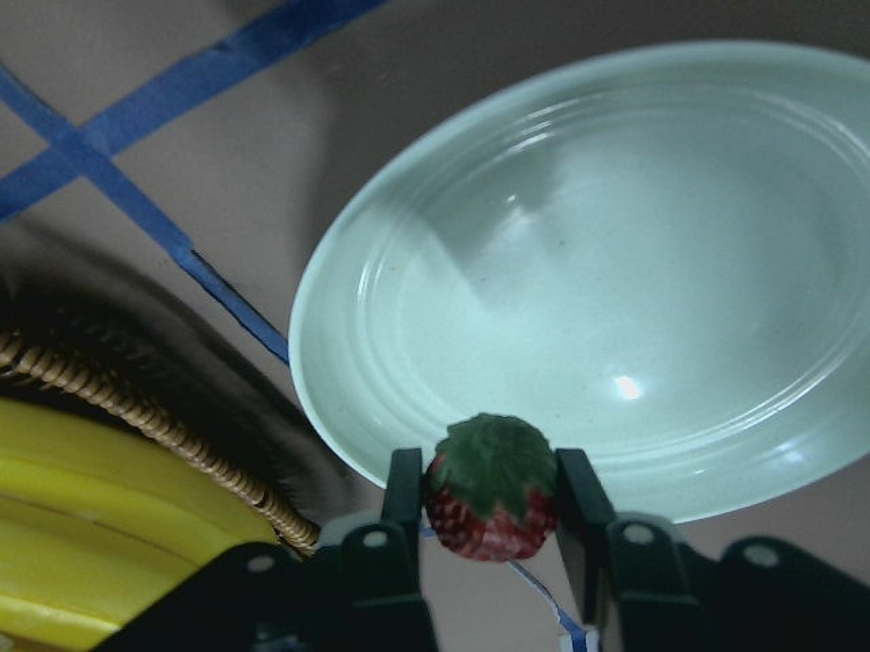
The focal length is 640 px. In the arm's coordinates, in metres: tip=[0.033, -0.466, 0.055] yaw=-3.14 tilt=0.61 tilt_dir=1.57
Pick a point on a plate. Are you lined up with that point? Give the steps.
Plate: pixel (617, 257)
Going straight down, the gripper lands at: (484, 322)
Offset right in the image ≈ 0.037 m
Offset up in the image ≈ 0.024 m
Image right, in the arm's axes = (cos(yaw), sin(yaw)) = (cos(-3.14), sin(-3.14)) = (-1.000, -0.002)
Image up, in the arm's axes = (-sin(yaw), cos(yaw)) = (0.002, -1.000)
Move = offset right × image right + offset up × image up = 0.037 × (-1.000, -0.002) + 0.024 × (0.002, -1.000) = (-0.037, -0.024) m
New position = tip + move = (0.033, -0.466) + (-0.037, -0.024) = (-0.004, -0.490) m
Distance to move = √((-0.037)² + (-0.024)²) = 0.044 m
Lined up (within 0.02 m)? 0.044 ≥ 0.02, so no
